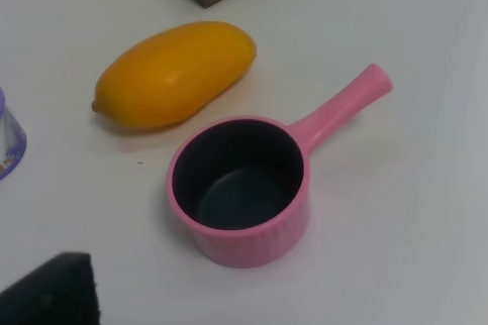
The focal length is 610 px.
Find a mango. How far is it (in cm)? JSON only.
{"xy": [169, 75], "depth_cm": 41.9}
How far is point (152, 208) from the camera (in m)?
0.42
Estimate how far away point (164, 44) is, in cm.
43.2
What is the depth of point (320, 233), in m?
0.40
